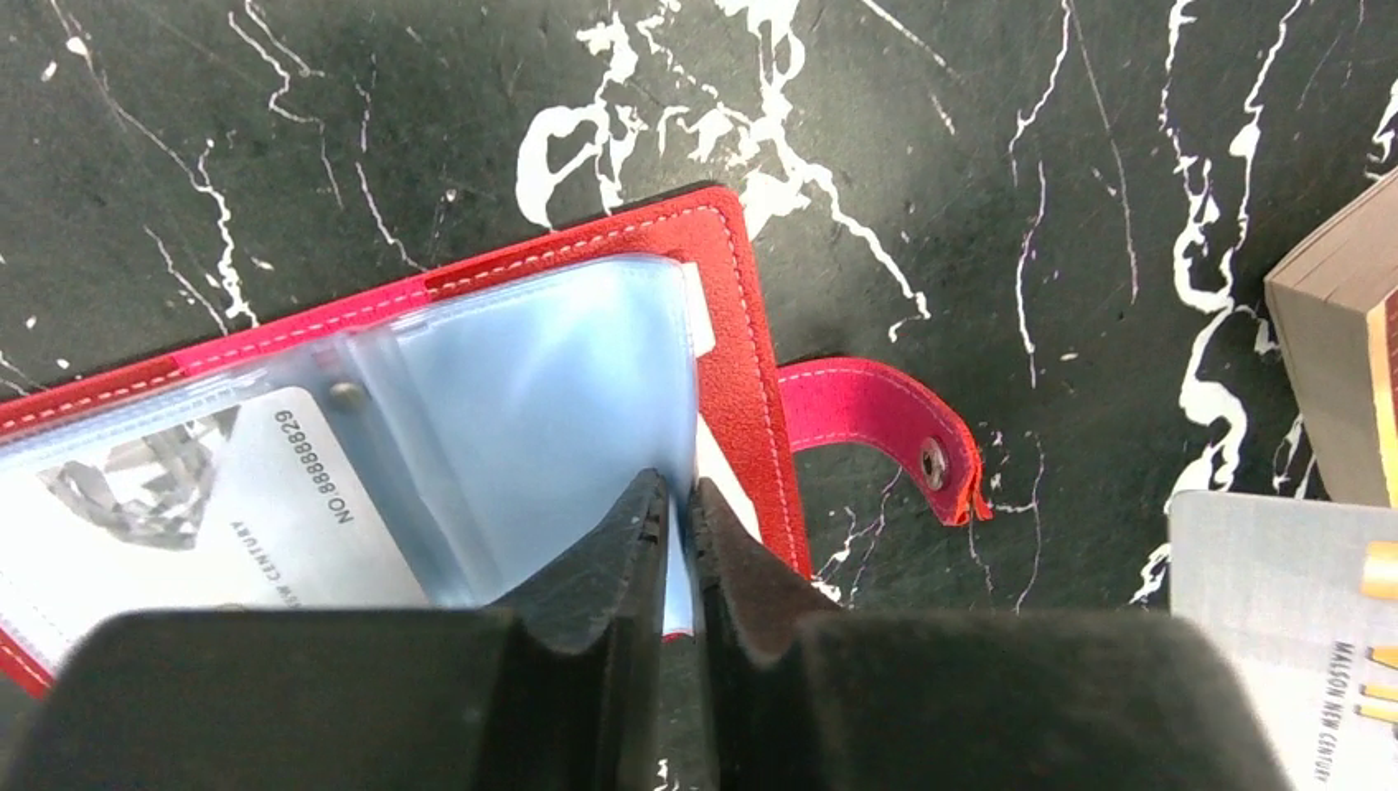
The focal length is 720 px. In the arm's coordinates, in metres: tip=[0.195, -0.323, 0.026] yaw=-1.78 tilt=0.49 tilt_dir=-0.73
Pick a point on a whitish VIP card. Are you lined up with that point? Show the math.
Whitish VIP card: pixel (211, 514)
Going straight down, the gripper lands at: (665, 466)
Gap right in the picture ≈ -0.088 m
Gap up in the picture ≈ 0.005 m, ignoring height (the point only appears below the landing spot because of the viewpoint)
Picture right, in the arm's axes = (cos(yaw), sin(yaw)) = (cos(-1.78), sin(-1.78)) = (-0.208, -0.978)
Picture up, in the arm's axes = (-sin(yaw), cos(yaw)) = (0.978, -0.208)
Move = gap right · picture right + gap up · picture up = -0.088 · (-0.208, -0.978) + 0.005 · (0.978, -0.208) = (0.023, 0.085) m
Target = tip + move = (0.195, -0.323) + (0.023, 0.085) = (0.218, -0.238) m
Distance to move = √(0.023² + 0.085²) = 0.088 m
Lined up (within 0.02 m)? 0.088 ≥ 0.02, so no
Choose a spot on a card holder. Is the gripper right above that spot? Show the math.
Card holder: pixel (381, 468)
Going straight down, the gripper lands at: (665, 466)
Gap right in the picture ≈ -0.056 m
Gap up in the picture ≈ 0.012 m
Picture right, in the arm's axes = (cos(yaw), sin(yaw)) = (cos(-1.78), sin(-1.78)) = (-0.208, -0.978)
Picture up, in the arm's axes = (-sin(yaw), cos(yaw)) = (0.978, -0.208)
Move = gap right · picture right + gap up · picture up = -0.056 · (-0.208, -0.978) + 0.012 · (0.978, -0.208) = (0.023, 0.052) m
Target = tip + move = (0.195, -0.323) + (0.023, 0.052) = (0.218, -0.271) m
Distance to move = √(0.023² + 0.052²) = 0.057 m
Lined up (within 0.02 m)? 0.057 ≥ 0.02, so no
